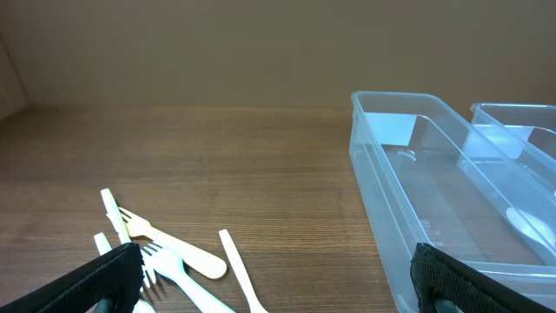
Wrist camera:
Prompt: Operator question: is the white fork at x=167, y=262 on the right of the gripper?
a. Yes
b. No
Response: b.

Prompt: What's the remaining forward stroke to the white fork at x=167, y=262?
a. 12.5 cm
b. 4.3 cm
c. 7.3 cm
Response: a.

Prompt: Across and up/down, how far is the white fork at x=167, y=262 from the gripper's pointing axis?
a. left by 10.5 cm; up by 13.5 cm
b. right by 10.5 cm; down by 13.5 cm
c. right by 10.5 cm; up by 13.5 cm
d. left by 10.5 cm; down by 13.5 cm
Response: d.

